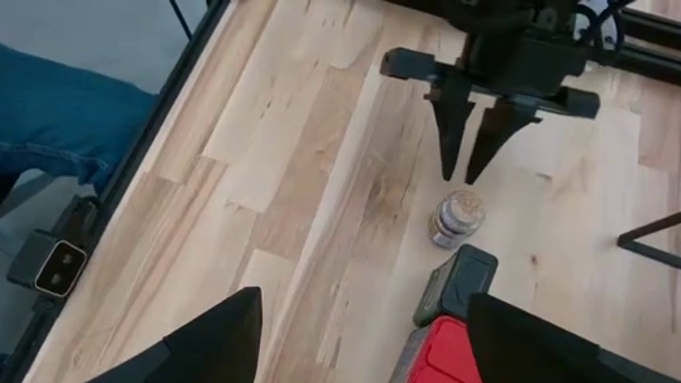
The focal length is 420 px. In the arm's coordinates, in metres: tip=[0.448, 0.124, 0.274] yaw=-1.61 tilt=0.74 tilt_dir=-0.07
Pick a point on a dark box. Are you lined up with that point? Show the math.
Dark box: at (456, 283)
Going straight down, the gripper lands at: (331, 377)
Error right in the picture ≈ 0.091 m
Error up in the picture ≈ 0.062 m
Picture right, in the arm's axes = (cos(yaw), sin(yaw)) = (cos(-1.61), sin(-1.61)) = (-0.039, -0.999)
Picture up, in the arm's axes = (-sin(yaw), cos(yaw)) = (0.999, -0.039)
Move = error right × picture right + error up × picture up = 0.091 × (-0.039, -0.999) + 0.062 × (0.999, -0.039) = (0.058, -0.093) m
Target = tip + move = (0.448, 0.124) + (0.058, -0.093) = (0.506, 0.031) m
Length of the move = √(0.058² + (-0.093)²) = 0.110 m
Lined up (within 0.02 m)? 0.110 ≥ 0.02, so no
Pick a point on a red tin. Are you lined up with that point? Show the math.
Red tin: at (441, 364)
Going straight down, the gripper lands at: (331, 377)
Error right in the picture ≈ 0.074 m
Error up in the picture ≈ 0.004 m
Picture right, in the arm's axes = (cos(yaw), sin(yaw)) = (cos(-1.61), sin(-1.61)) = (-0.039, -0.999)
Picture up, in the arm's axes = (-sin(yaw), cos(yaw)) = (0.999, -0.039)
Move = error right × picture right + error up × picture up = 0.074 × (-0.039, -0.999) + 0.004 × (0.999, -0.039) = (0.001, -0.074) m
Target = tip + move = (0.448, 0.124) + (0.001, -0.074) = (0.449, 0.050) m
Length of the move = √(0.001² + (-0.074)²) = 0.074 m
Lined up (within 0.02 m)? 0.074 ≥ 0.02, so no
